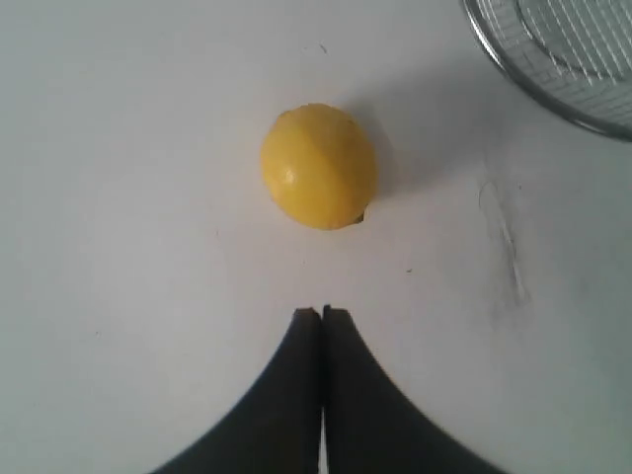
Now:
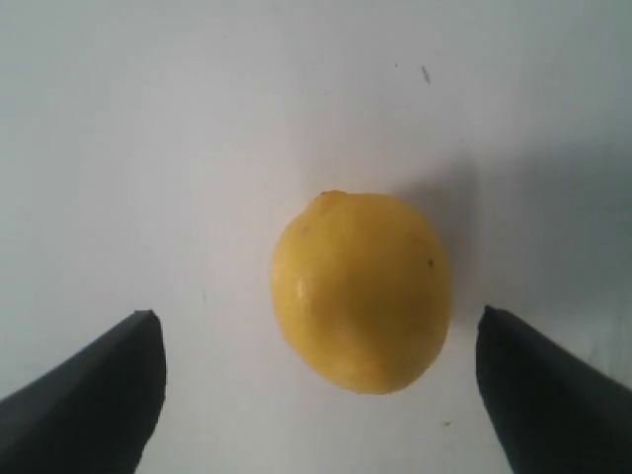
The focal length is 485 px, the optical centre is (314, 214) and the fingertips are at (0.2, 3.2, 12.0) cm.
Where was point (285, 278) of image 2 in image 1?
[272, 155]
